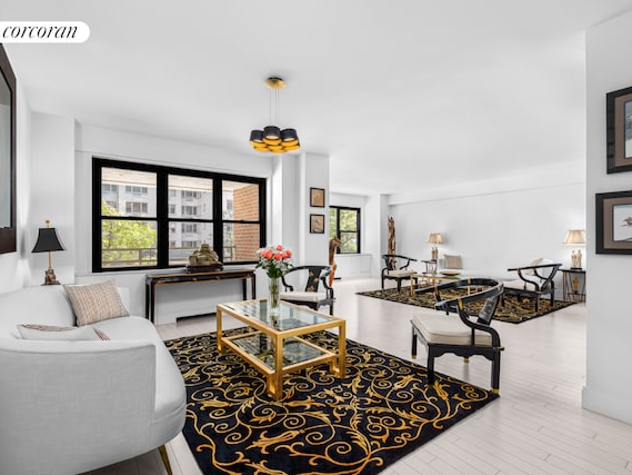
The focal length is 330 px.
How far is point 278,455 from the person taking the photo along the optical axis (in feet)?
6.06

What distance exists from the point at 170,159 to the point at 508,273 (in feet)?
23.7

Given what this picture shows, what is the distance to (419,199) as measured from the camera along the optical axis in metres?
9.38

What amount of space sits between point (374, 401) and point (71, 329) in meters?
1.96

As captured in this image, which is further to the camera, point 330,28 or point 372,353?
point 372,353

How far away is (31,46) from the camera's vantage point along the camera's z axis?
260 centimetres

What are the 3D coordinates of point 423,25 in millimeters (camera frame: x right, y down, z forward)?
(729, -1430, 2235)

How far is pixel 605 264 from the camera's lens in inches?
86.8

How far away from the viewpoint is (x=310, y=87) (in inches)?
126

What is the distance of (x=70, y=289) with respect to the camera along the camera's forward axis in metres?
3.08

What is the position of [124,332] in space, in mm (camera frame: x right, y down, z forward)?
(-1541, 763, 2746)

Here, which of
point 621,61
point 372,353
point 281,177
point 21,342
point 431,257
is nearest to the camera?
point 21,342

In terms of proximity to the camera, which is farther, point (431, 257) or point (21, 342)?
point (431, 257)

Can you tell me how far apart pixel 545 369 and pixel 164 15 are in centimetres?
414

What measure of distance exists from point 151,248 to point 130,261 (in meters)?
0.33

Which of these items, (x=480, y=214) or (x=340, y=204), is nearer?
(x=480, y=214)

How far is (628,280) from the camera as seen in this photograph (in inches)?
83.1

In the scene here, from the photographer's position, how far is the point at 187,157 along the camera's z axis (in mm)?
5079

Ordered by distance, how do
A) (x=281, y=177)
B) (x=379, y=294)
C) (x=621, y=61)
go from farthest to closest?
1. (x=379, y=294)
2. (x=281, y=177)
3. (x=621, y=61)

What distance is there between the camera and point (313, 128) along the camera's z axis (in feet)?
14.3

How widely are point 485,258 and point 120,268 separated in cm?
755

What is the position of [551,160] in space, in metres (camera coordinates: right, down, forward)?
(4.26, -1.38, 5.93)
